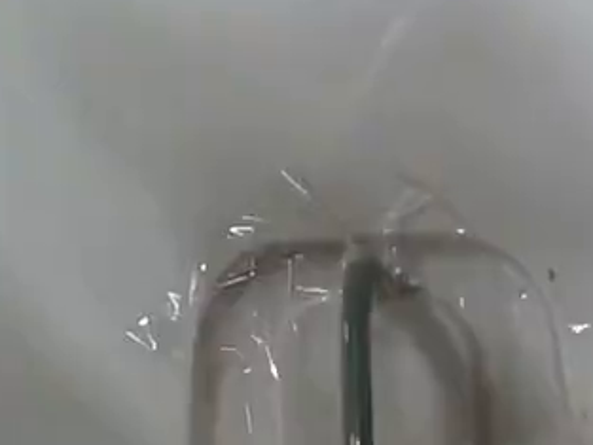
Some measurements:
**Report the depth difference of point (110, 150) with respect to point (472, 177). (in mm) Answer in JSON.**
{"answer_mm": 28}

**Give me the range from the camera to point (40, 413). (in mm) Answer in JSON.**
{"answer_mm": 201}

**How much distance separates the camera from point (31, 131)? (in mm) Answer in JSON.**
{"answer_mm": 209}

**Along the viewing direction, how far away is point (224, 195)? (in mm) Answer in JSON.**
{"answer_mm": 203}

